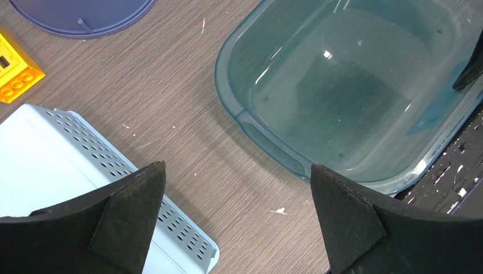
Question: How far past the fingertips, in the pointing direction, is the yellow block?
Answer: about 0.189m

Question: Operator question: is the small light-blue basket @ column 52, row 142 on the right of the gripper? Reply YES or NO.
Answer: NO

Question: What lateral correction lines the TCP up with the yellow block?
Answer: left by 0.286m

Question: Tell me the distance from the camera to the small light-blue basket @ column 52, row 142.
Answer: about 0.256m

